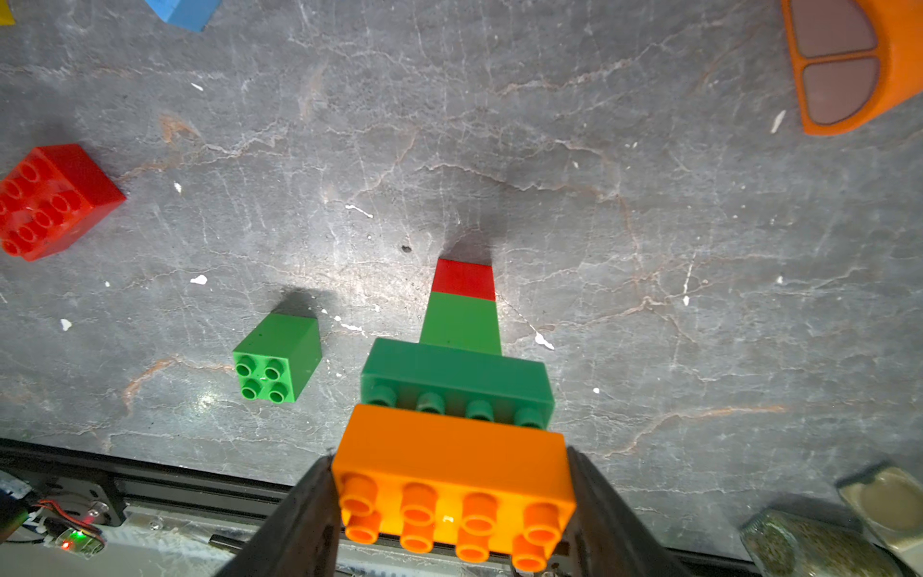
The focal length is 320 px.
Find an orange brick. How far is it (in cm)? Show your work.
Position in the image: (466, 483)
Opposite edges: (332, 466), (575, 507)
Apparent span = sqrt((575 - 332)^2 + (507 - 466)^2) = 246 px
Actual span: about 6.2 cm
Depth = focal length * actual span / apparent span = 320 * 6.2 / 246 = 8.1 cm
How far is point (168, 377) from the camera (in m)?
0.242
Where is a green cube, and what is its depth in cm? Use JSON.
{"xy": [277, 357], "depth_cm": 17.8}
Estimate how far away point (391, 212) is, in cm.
17.8
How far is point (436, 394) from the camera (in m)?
0.104
